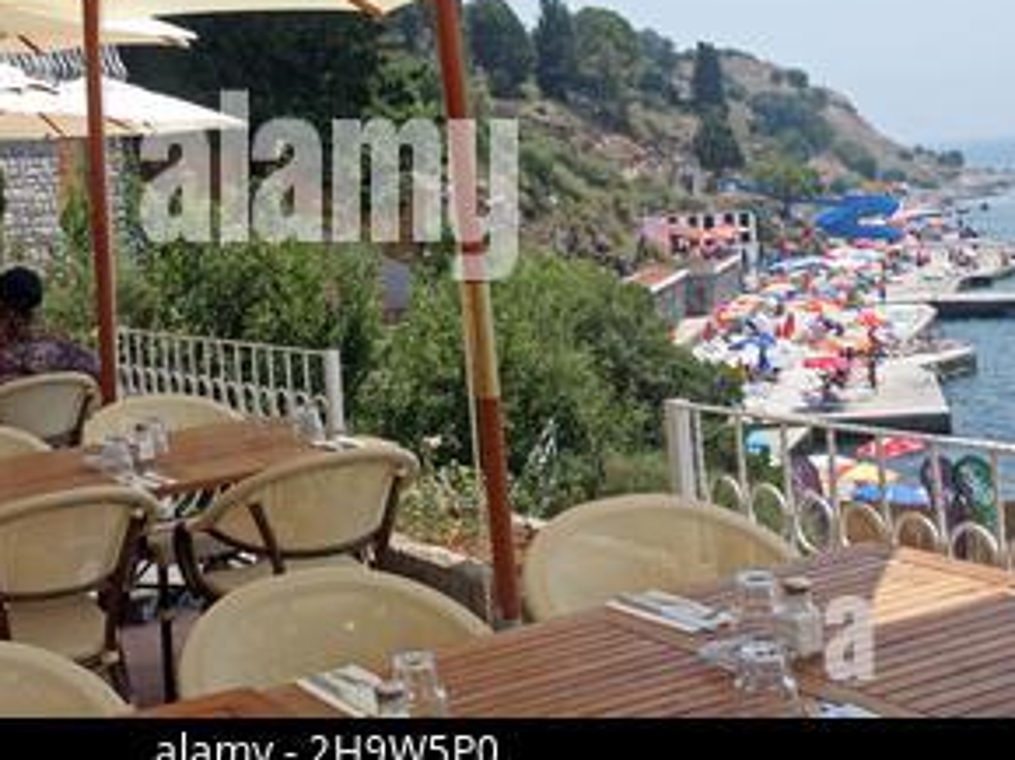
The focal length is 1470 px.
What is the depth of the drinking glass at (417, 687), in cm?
190.6
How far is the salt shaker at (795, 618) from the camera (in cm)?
210.4
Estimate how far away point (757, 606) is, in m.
2.22
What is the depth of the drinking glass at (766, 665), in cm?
196.2
